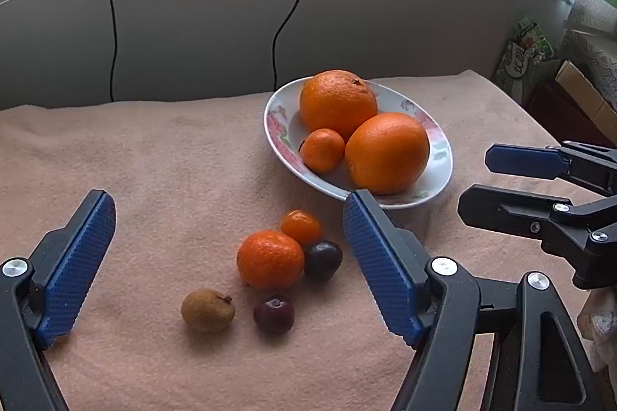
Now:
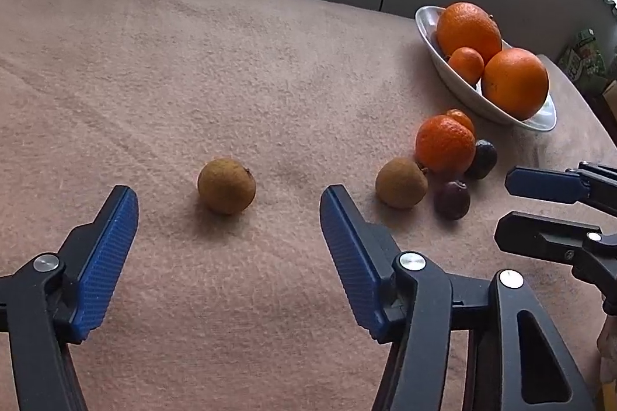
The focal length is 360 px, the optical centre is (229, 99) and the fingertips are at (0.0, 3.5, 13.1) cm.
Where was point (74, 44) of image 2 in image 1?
out of view
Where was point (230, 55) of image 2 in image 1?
[70, 198]
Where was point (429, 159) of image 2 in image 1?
[250, 277]
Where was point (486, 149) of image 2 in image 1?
[324, 253]
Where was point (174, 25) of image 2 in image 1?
[29, 173]
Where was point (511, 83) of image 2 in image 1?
[371, 162]
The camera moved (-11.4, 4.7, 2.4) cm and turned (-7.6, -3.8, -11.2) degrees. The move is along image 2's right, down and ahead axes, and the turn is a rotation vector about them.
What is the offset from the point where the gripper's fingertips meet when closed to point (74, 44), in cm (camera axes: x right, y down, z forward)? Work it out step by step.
In image 1: out of view, so can't triangulate
Estimated depth ≈ 21.5 cm
Right of the camera ≈ -10.0 cm
Down from the camera ≈ -3.5 cm
From the fingertips = (right, down, depth) - fingertips = (-10.0, -3.5, 21.5) - (0.0, 3.5, 13.1) = (-10.0, -7.0, 8.4) cm
Between the fingers? no
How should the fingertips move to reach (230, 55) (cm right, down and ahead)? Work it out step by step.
In image 1: (70, 198)
Lens distortion: too large to triangulate
Estimated depth ≈ 23.9 cm
Right of the camera = (x - centre x) × depth / focal length = (230 - 229) × 23.9 / 360 = 0.1 cm
Down from the camera = (y - centre y) × depth / focal length = (55 - 99) × 23.9 / 360 = -2.9 cm
From the fingertips = (right, down, depth) - fingertips = (0.1, -2.9, 23.9) - (0.0, 3.5, 13.1) = (0.1, -6.4, 10.8) cm
Between the fingers? no
